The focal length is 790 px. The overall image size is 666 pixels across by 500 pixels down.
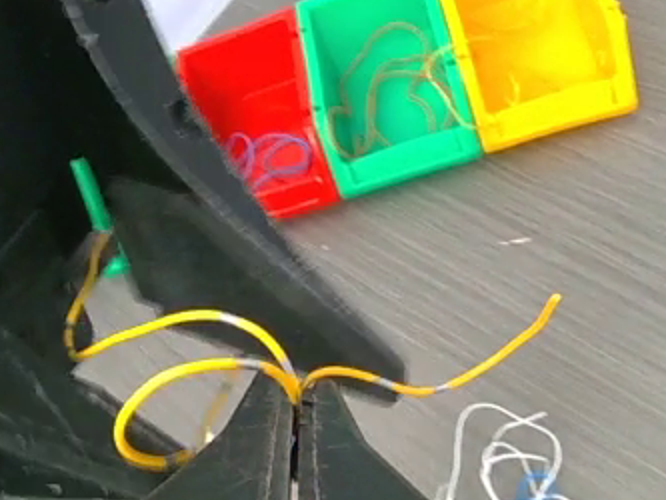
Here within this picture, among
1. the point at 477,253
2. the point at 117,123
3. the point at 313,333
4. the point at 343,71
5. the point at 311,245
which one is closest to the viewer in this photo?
the point at 117,123

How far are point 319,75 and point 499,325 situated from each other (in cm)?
25.2

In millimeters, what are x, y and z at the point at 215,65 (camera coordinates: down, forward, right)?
(-172, 738, -111)

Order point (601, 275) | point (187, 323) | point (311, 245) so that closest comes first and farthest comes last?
1. point (187, 323)
2. point (601, 275)
3. point (311, 245)

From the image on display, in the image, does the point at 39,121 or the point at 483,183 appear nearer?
the point at 39,121

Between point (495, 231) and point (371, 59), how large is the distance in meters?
0.215

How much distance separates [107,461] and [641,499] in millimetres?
462

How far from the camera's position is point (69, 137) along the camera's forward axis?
16.8cm

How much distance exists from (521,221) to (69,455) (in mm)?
534

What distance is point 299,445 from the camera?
10.8 centimetres

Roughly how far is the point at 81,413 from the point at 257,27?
0.618 m

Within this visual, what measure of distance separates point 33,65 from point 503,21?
62.3 cm

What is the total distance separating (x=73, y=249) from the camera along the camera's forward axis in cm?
18.3

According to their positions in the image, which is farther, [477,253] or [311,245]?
[311,245]

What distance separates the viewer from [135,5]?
15.7 centimetres

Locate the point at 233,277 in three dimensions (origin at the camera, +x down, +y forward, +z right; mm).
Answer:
(6, 177, -23)

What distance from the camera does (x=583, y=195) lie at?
0.620 m

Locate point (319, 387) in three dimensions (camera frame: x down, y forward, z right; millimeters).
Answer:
(24, 135, -2)

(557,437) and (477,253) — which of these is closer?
(557,437)

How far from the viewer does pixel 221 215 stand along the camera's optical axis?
167 mm

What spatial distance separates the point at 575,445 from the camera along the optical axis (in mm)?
538

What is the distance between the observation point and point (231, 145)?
75.4 cm

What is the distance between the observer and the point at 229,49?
2.379ft
